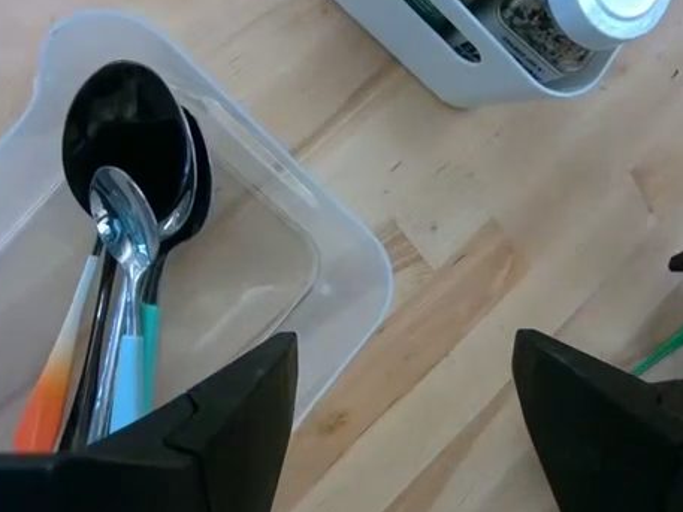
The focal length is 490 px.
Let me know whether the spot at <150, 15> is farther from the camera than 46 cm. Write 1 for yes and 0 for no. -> 0
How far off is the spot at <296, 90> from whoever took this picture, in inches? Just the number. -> 9.5
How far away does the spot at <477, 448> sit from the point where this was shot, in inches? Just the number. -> 11.4
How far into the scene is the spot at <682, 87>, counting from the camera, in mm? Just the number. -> 303
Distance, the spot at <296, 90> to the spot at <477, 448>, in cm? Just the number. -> 23.2
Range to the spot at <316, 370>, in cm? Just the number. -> 25.9
